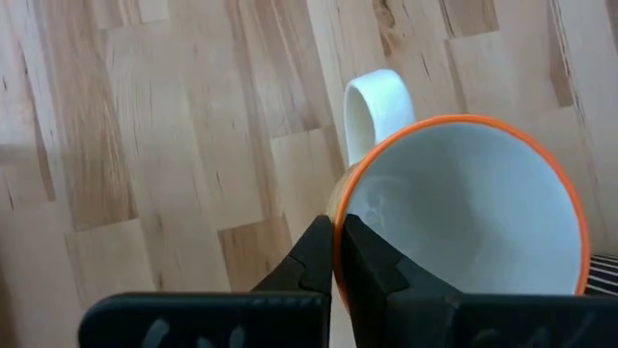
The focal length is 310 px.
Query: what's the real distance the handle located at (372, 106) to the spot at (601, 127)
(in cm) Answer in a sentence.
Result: The Euclidean distance from the handle located at (372, 106) to the spot at (601, 127) measures 21.6 centimetres.
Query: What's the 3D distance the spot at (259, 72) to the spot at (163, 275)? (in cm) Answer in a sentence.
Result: A string stretched from the spot at (259, 72) to the spot at (163, 275) would measure 14.0 centimetres.
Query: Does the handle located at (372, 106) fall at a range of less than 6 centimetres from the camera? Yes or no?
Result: no
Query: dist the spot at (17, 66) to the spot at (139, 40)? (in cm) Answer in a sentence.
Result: The Euclidean distance from the spot at (17, 66) to the spot at (139, 40) measures 7.2 centimetres.
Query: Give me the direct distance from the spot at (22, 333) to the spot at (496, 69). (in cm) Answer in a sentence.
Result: The distance from the spot at (22, 333) to the spot at (496, 69) is 34.6 centimetres.
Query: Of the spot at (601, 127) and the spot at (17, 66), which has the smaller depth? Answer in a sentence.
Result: From the camera's viewpoint, the closer of the spot at (601, 127) and the spot at (17, 66) is the spot at (17, 66).
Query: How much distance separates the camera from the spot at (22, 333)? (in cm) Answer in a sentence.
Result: The camera is separated from the spot at (22, 333) by 18.2 centimetres.
